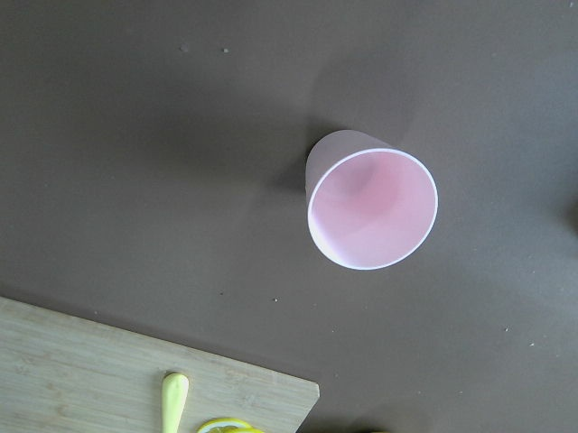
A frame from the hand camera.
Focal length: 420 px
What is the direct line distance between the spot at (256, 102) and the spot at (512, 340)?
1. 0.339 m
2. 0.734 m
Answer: 1
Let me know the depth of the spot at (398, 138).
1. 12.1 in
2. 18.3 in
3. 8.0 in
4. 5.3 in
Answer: 1
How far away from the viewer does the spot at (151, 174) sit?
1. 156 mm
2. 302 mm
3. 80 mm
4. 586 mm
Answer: 2
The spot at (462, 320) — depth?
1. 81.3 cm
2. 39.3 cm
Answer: 2
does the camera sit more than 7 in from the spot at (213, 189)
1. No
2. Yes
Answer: 2
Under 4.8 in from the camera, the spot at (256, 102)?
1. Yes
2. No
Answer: 2
